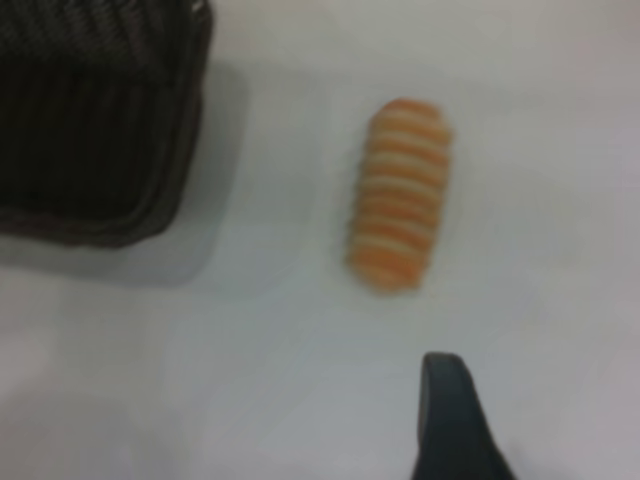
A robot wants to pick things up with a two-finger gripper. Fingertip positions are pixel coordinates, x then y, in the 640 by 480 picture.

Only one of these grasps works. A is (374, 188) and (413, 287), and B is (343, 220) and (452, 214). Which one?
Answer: B

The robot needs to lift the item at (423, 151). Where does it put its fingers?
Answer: [[343, 189], [458, 206]]

